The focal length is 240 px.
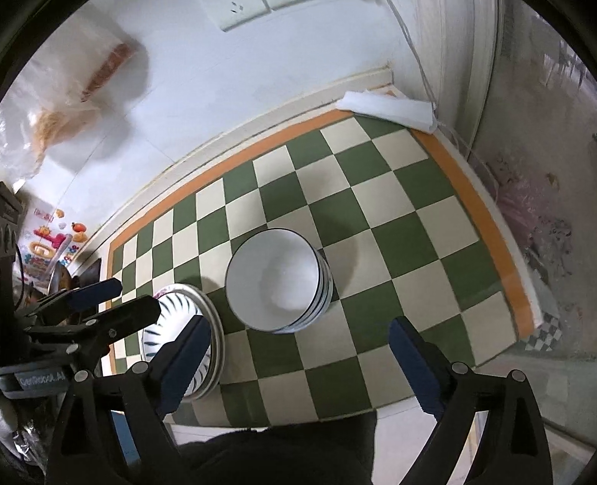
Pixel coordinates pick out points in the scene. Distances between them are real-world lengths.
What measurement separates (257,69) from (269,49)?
1.88 inches

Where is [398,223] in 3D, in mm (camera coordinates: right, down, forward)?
(142, -27, 316)

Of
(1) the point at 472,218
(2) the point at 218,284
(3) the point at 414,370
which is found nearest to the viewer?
(3) the point at 414,370

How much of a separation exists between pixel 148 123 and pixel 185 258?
0.30 meters

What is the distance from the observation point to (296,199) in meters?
0.39

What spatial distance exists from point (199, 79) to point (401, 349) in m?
0.49

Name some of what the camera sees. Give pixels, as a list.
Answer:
- plastic bag [58, 107]

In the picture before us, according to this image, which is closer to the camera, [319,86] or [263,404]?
[263,404]

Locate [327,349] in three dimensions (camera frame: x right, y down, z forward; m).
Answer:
(0.038, 0.142, 0.291)

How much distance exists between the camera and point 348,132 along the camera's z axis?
405 millimetres

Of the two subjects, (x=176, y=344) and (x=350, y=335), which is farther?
(x=350, y=335)

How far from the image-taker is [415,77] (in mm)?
365

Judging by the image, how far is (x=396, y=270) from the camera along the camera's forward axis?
29.6 centimetres

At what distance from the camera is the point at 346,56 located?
360mm

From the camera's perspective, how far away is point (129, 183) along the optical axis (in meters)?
0.50

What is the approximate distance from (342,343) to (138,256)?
523 millimetres

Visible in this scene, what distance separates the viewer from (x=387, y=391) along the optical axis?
0.24 m

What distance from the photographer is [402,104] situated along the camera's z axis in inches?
13.98
